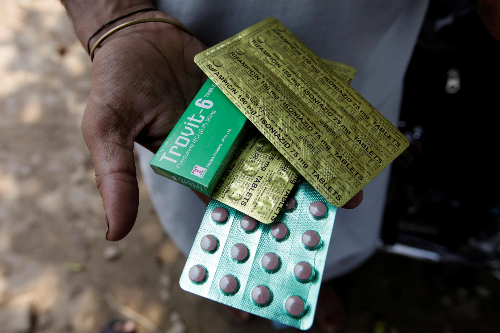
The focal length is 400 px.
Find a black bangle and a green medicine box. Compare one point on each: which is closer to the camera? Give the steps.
Black bangle: pixel (113, 22), depth ≈ 28.5 cm
Green medicine box: pixel (201, 140), depth ≈ 24.6 cm
Depths: 24.6 < 28.5
Closer to the camera: green medicine box
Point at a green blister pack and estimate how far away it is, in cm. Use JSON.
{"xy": [263, 258], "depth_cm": 24.1}
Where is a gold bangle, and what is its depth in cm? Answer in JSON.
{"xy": [132, 23], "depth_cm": 27.9}
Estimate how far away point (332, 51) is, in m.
0.30
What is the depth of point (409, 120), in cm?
36.3
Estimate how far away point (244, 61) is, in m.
0.27
